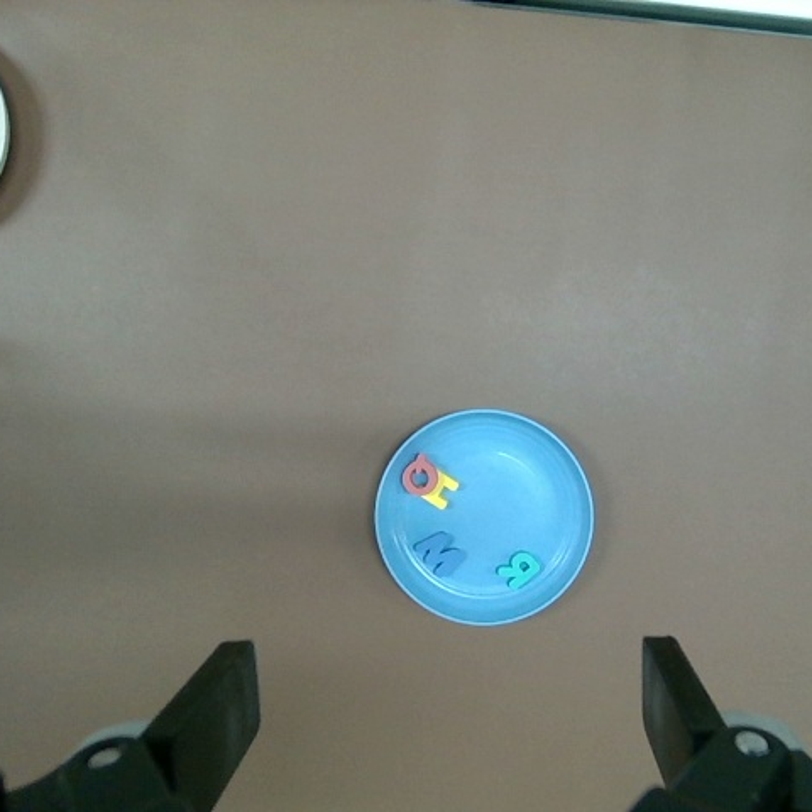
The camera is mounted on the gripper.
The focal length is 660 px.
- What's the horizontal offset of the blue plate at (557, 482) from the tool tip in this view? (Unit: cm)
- Right by 7 centimetres.
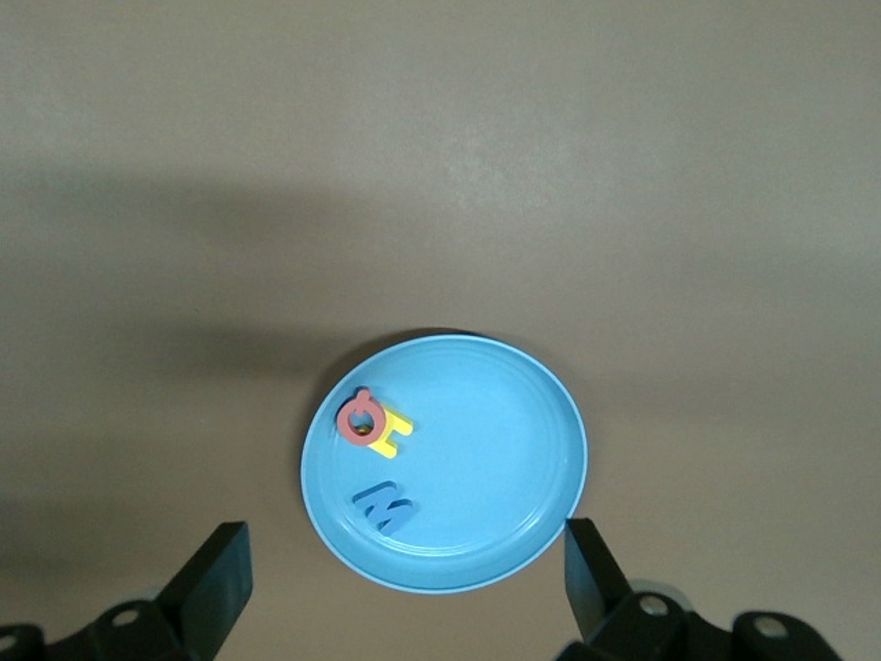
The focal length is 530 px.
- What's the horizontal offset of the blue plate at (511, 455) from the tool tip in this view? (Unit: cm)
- Right by 6 centimetres.
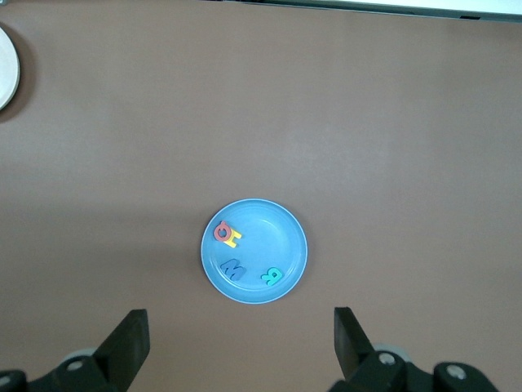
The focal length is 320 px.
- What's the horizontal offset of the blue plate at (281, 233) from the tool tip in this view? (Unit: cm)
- Right by 5 centimetres.
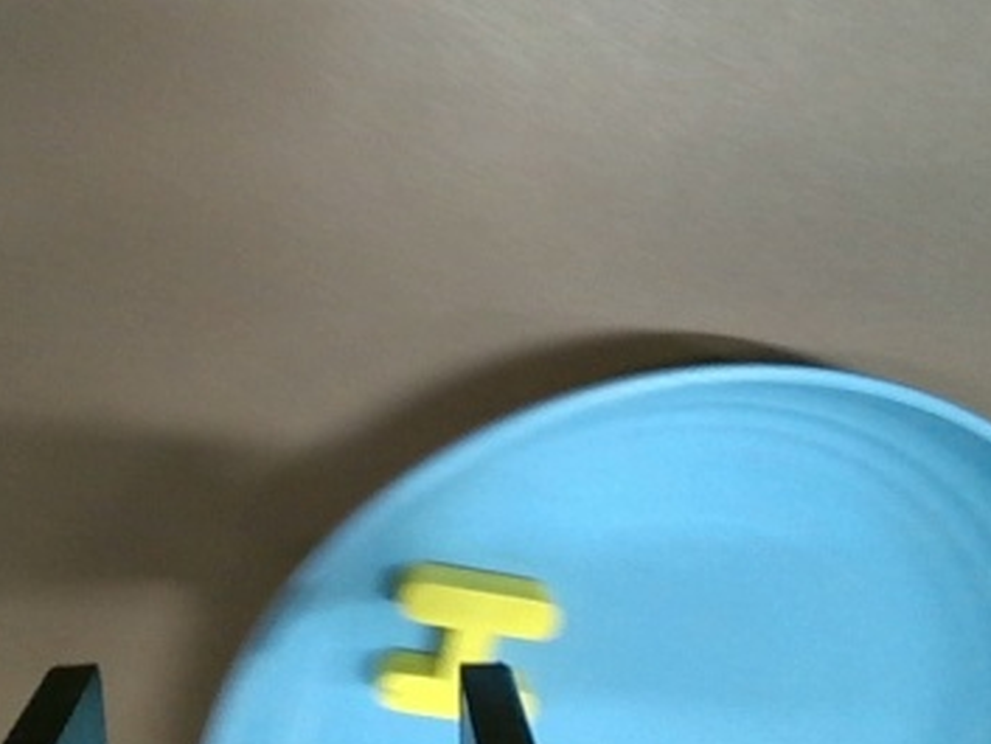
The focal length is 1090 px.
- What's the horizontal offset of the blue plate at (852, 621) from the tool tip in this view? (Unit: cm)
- Right by 12 centimetres.
